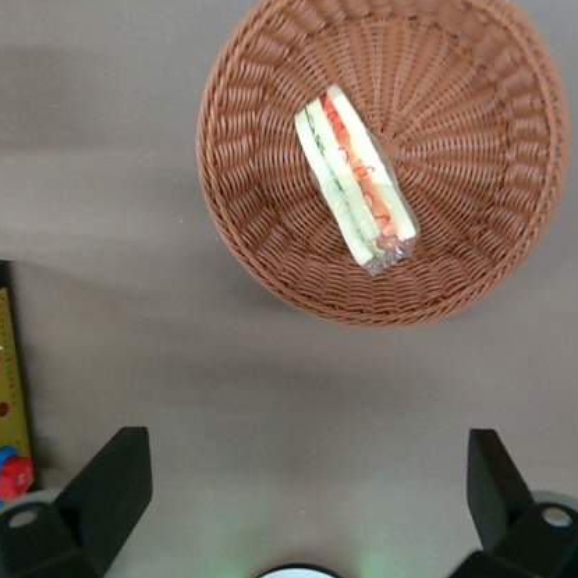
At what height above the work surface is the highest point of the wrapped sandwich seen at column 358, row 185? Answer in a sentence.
The top of the wrapped sandwich seen at column 358, row 185 is 132 mm above the work surface.

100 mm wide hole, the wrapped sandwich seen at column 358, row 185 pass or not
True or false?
true

